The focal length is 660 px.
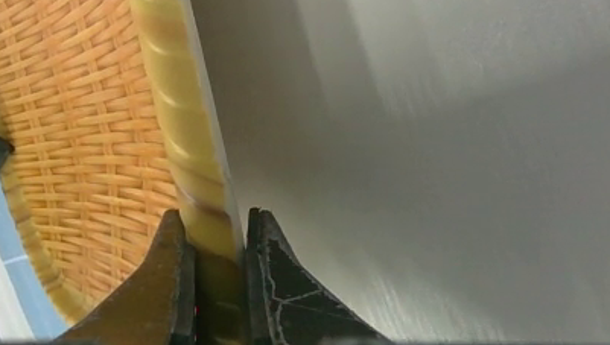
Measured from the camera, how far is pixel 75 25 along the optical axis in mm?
200

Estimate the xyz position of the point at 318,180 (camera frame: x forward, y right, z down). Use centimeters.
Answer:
(15.2, 0.3, 0.2)

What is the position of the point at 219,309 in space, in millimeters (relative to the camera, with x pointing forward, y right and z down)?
(121, -16, 25)

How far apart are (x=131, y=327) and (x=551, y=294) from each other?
69 mm

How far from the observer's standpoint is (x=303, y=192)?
158 mm

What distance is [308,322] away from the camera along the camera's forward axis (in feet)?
0.277

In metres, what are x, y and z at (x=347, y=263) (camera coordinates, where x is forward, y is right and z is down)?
(0.155, 0.009, 0.021)

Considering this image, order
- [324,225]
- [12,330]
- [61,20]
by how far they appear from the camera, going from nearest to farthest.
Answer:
[324,225]
[61,20]
[12,330]

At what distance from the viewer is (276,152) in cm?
16.1

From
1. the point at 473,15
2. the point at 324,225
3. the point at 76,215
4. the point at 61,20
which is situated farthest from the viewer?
the point at 76,215

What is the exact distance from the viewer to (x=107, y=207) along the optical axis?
0.220 meters

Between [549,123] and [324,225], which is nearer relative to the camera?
[549,123]

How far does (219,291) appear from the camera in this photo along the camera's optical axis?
12.2 centimetres

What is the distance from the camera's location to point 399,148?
12.7 centimetres

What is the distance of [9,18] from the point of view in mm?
236

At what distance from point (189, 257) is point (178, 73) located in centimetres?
3.5

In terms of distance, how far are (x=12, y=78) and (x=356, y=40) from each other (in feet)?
0.589

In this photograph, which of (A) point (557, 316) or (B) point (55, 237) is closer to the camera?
(A) point (557, 316)

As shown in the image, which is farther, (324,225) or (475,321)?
(324,225)

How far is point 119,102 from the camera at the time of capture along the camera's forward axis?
19.3 centimetres

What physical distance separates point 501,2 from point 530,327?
56 mm

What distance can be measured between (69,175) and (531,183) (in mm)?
181
